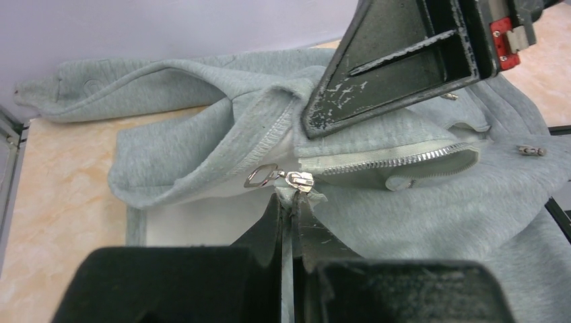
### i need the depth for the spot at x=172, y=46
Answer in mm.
507 millimetres

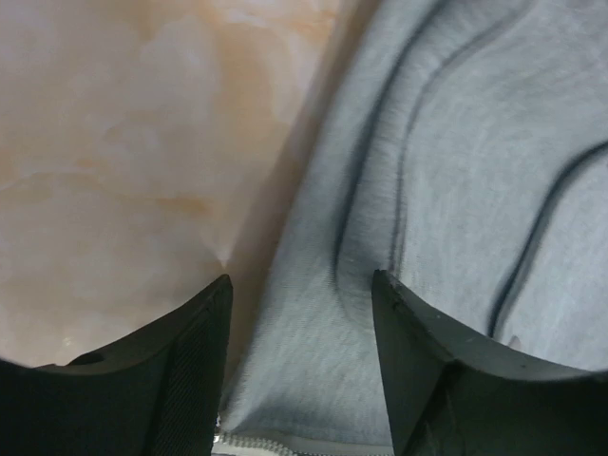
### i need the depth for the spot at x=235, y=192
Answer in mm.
143 millimetres

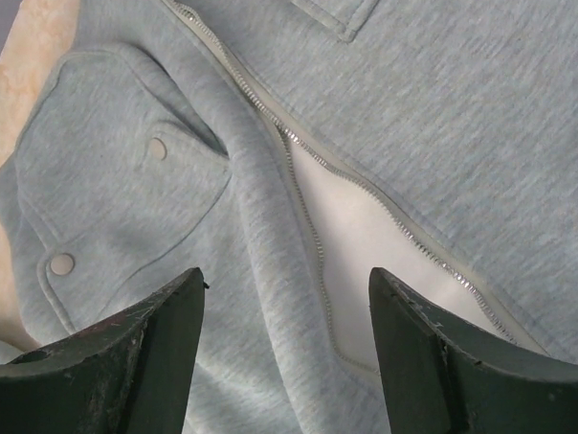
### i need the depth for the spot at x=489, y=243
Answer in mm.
188 millimetres

